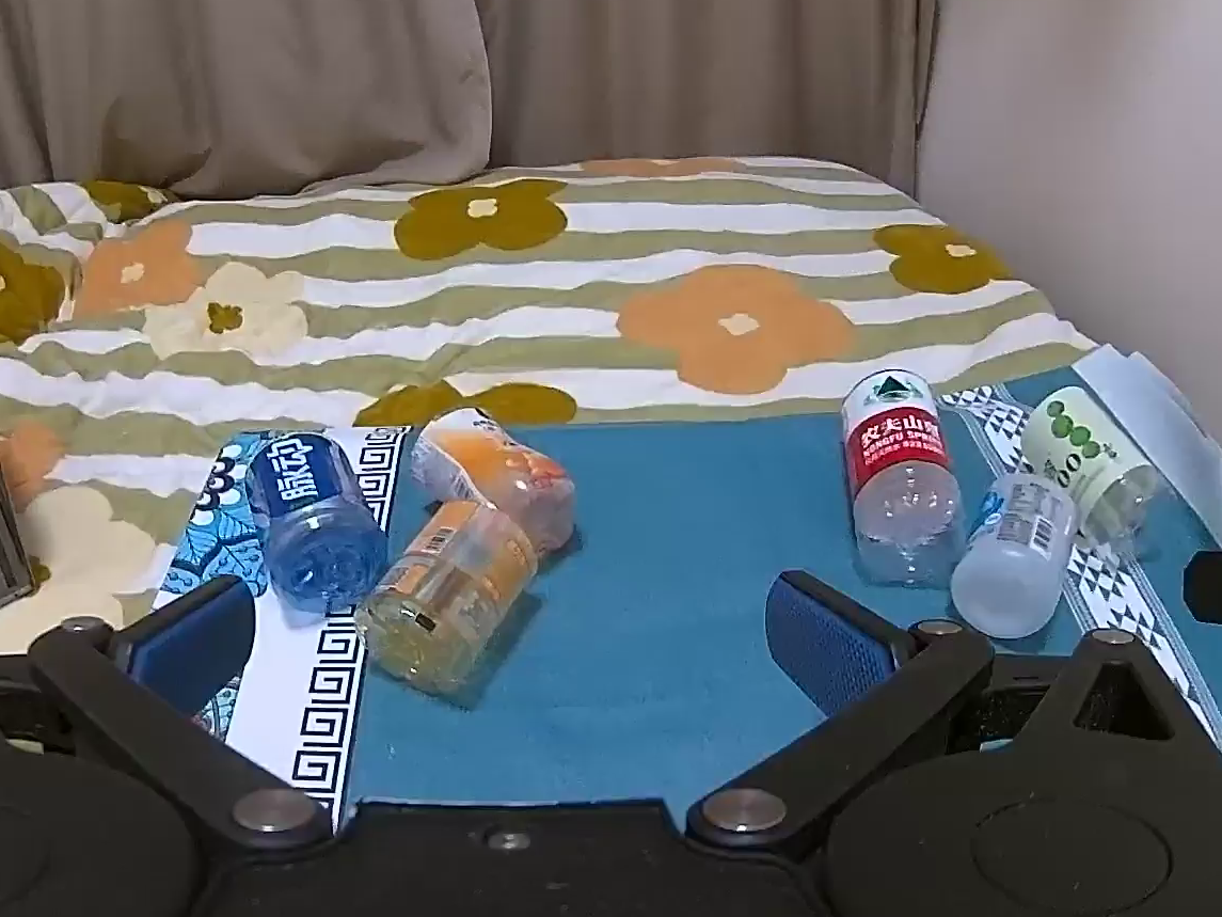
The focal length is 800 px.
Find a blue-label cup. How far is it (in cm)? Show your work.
Location: (314, 515)
Opposite edges: (264, 545), (363, 497)
Size in the image = √((363 - 264)² + (545 - 497)²) = 110 px
True size ≈ 5.8 cm
Depth = focal length × true size / size in the image = 800 × 5.8 / 110 = 42.2 cm
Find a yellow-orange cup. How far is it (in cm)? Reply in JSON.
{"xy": [447, 600], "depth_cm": 34.8}
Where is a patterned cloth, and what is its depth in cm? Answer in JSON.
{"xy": [314, 685], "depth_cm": 37.3}
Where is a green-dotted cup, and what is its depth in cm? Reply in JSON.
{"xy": [1088, 456], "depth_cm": 38.4}
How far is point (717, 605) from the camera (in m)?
0.40
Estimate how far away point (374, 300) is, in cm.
107.9
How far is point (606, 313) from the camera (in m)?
1.00
